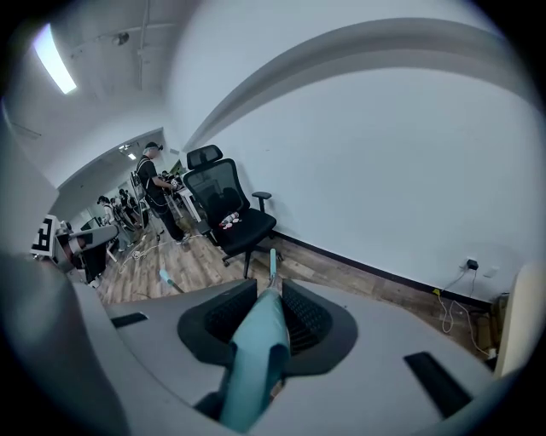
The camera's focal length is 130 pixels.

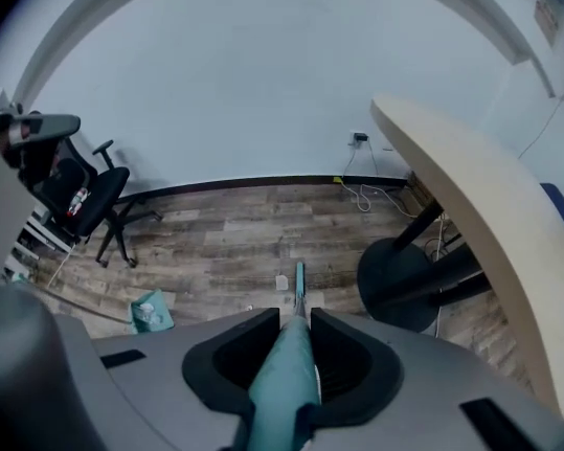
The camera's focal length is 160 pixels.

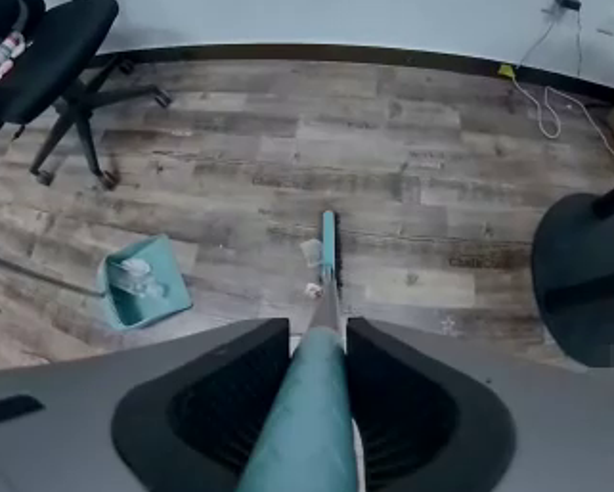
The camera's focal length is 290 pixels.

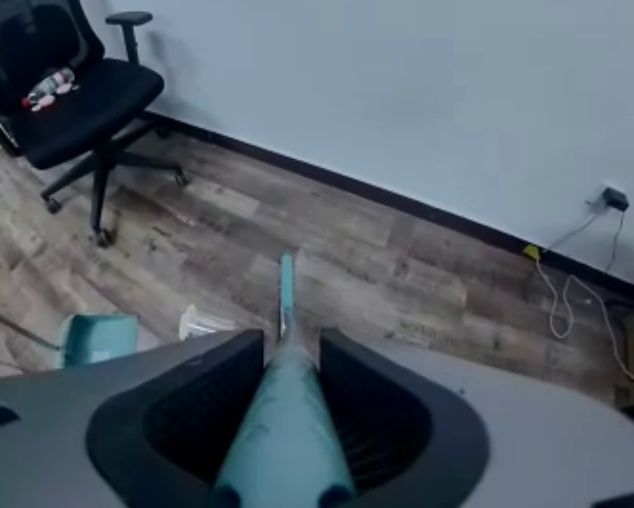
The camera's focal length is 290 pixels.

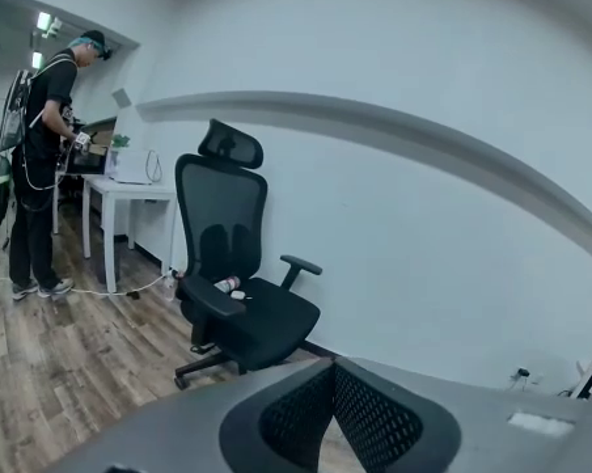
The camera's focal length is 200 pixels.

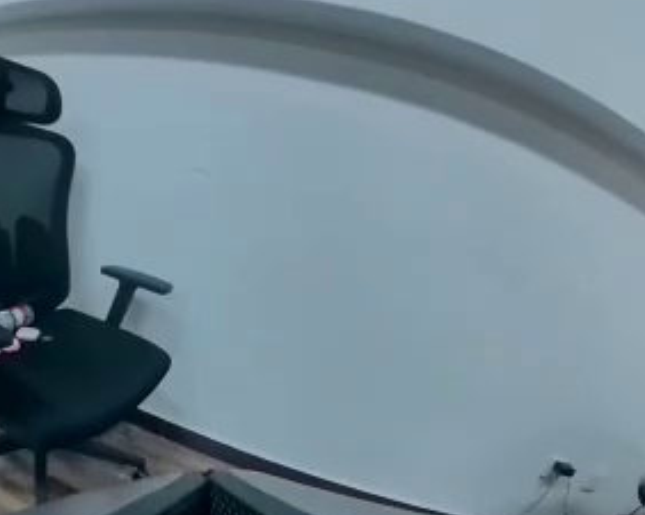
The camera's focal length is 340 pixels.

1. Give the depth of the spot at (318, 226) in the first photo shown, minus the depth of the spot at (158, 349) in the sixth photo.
5.7 in
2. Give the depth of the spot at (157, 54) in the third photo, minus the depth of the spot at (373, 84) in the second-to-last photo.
6.2 in
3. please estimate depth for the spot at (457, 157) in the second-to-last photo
~30.7 in
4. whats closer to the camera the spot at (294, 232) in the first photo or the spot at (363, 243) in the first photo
the spot at (363, 243) in the first photo
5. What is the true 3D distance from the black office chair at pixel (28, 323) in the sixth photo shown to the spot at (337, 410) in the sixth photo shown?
~39.8 in
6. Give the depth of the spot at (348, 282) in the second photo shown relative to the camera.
~29.5 in
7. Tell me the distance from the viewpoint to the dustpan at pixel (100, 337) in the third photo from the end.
~30.2 in
